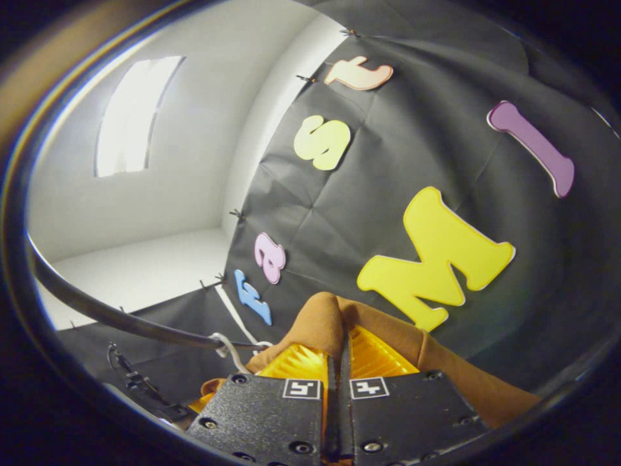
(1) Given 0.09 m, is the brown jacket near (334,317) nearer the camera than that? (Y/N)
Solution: N
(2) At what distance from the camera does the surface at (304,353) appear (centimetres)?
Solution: It's 10.0 cm away.
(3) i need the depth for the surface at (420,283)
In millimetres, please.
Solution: The depth is 437 mm.
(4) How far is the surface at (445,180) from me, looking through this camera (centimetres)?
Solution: Maybe 38.4 cm.
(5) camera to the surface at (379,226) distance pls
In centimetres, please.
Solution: About 52.0 cm.
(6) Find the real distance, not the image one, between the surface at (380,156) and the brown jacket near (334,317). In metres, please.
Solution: The distance is about 0.512 m.
